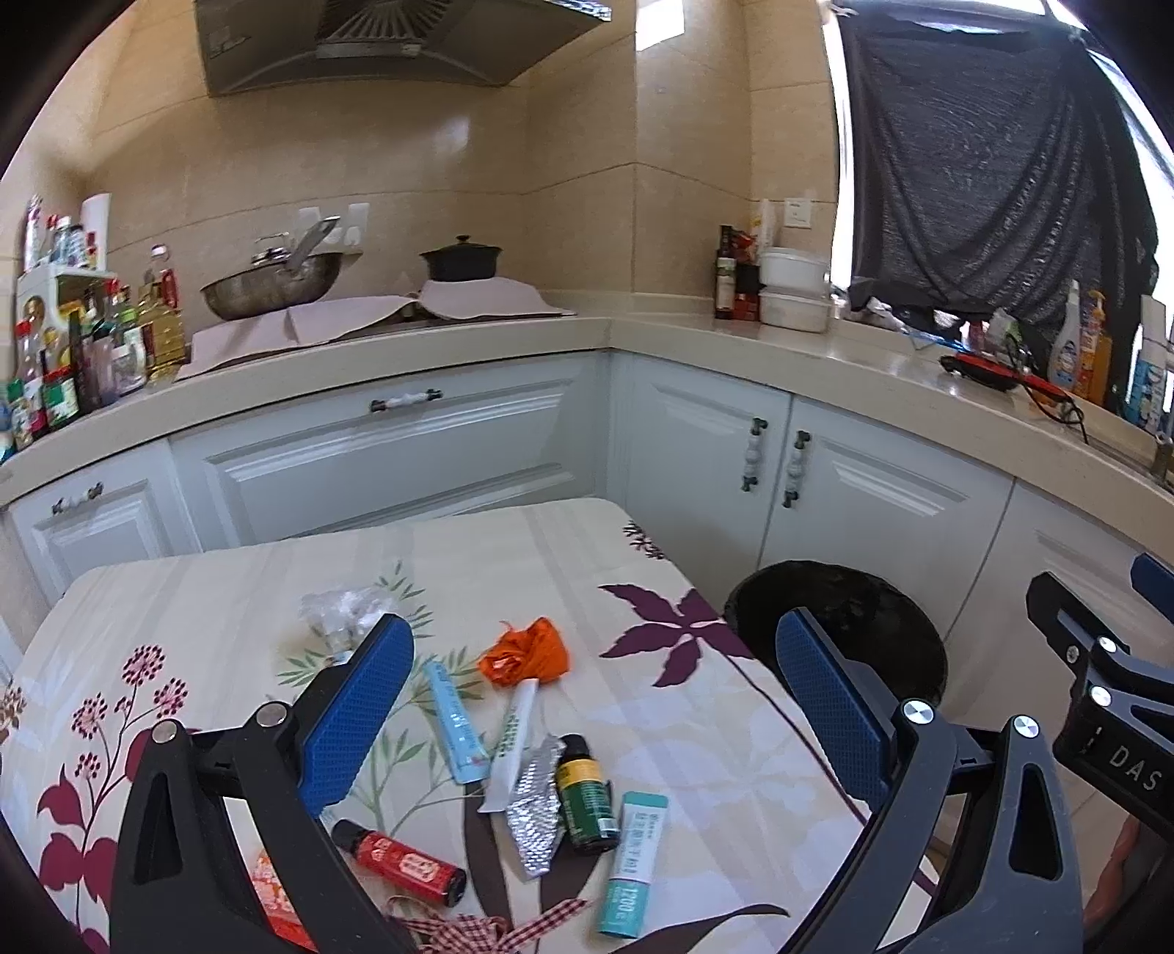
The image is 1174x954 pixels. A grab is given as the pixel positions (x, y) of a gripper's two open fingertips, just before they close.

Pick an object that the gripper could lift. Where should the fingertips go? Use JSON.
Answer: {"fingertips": [[422, 724], [484, 708]]}

